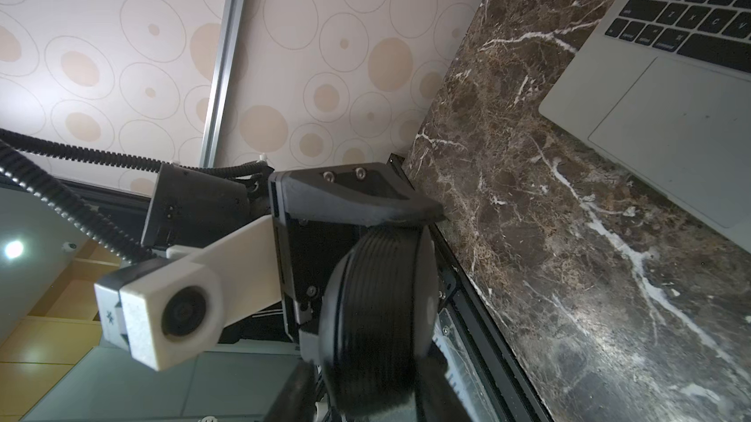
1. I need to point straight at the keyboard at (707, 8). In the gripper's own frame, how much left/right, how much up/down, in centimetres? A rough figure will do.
right by 29cm, then up by 11cm
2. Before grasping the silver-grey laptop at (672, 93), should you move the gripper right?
yes
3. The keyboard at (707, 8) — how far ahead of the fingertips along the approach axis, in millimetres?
234mm
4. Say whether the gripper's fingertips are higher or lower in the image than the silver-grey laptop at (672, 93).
lower
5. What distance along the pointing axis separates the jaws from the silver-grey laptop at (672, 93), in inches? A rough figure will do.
8in
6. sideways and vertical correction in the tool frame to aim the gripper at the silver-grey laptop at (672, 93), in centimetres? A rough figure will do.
right by 27cm, then up by 5cm
